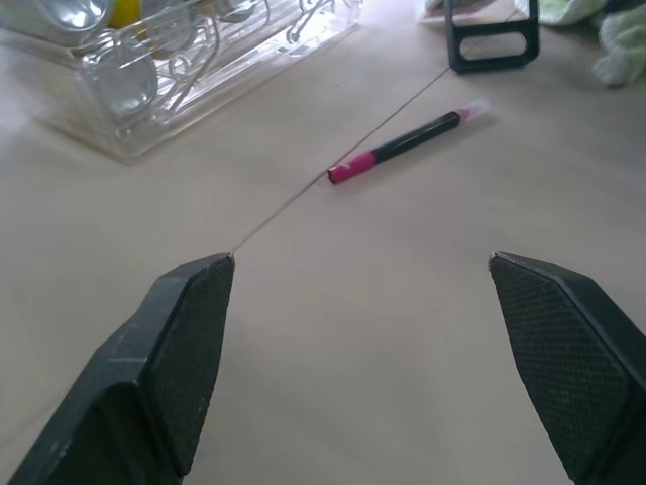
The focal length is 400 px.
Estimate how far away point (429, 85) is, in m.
0.339
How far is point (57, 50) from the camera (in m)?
0.231
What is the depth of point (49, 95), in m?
0.279
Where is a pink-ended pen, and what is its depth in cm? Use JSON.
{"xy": [456, 118], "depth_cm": 28.4}
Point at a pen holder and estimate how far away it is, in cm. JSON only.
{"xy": [526, 27], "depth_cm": 33.3}
